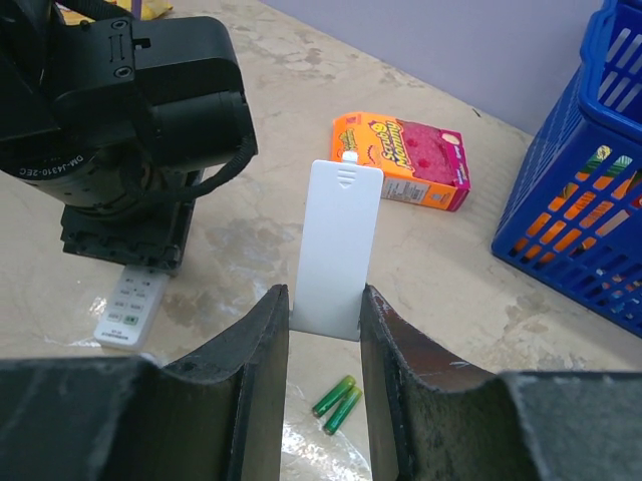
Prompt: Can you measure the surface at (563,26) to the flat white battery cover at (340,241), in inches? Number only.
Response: 21.7

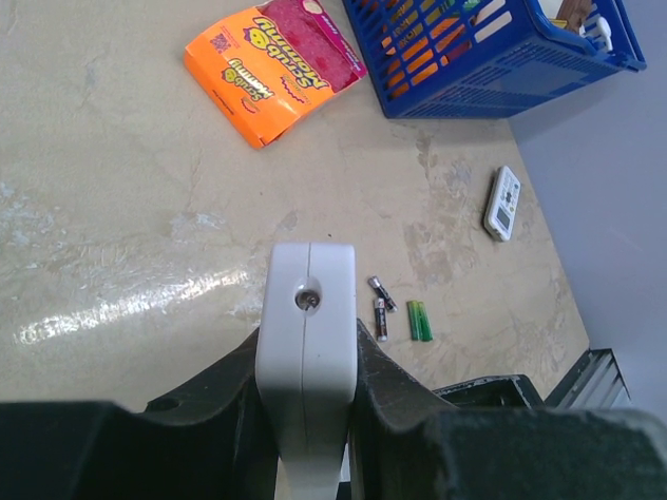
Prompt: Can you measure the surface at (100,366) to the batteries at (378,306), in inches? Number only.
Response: 9.9

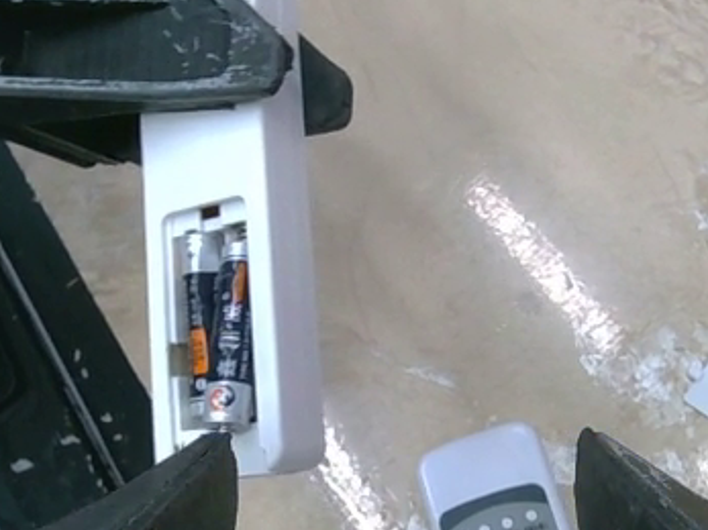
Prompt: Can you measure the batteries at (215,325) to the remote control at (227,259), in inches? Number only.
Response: 0.6

